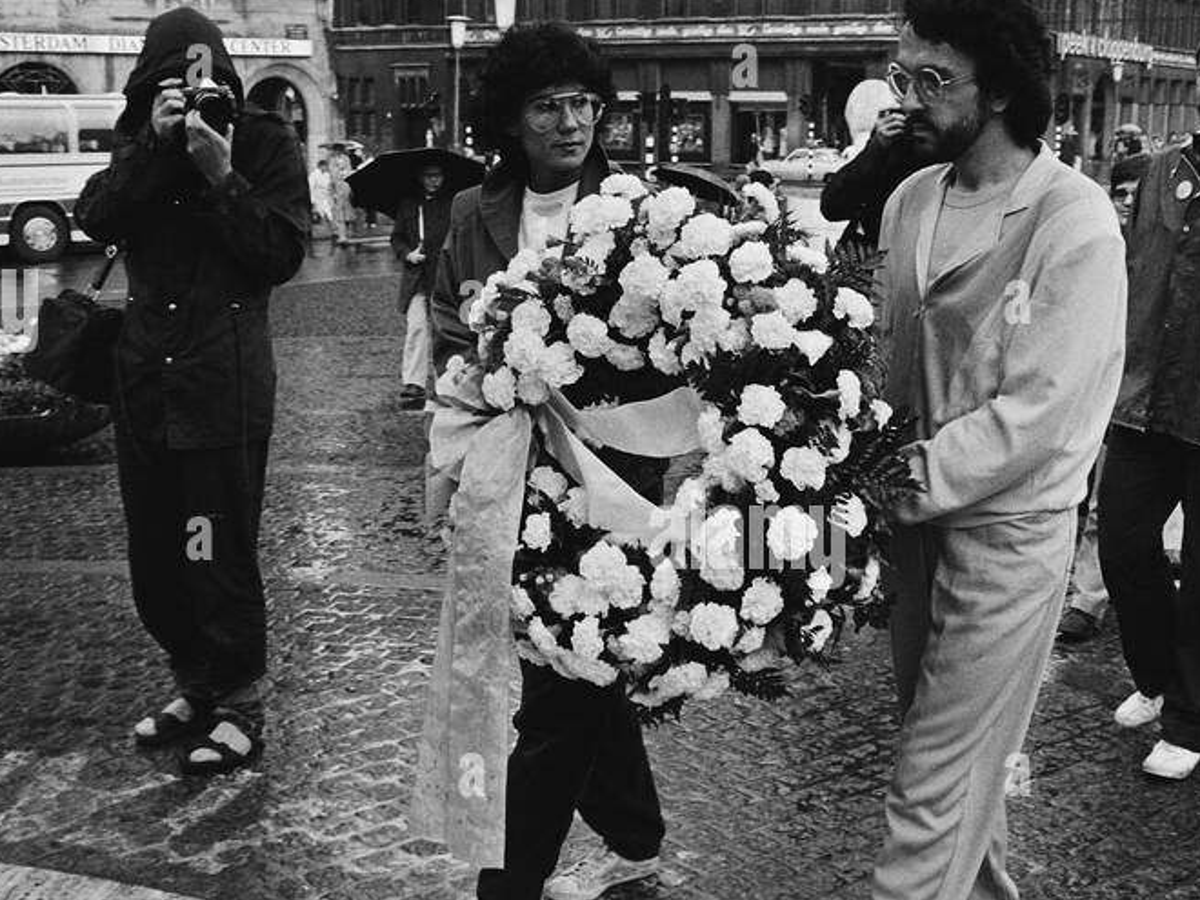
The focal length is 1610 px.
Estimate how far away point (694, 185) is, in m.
3.74
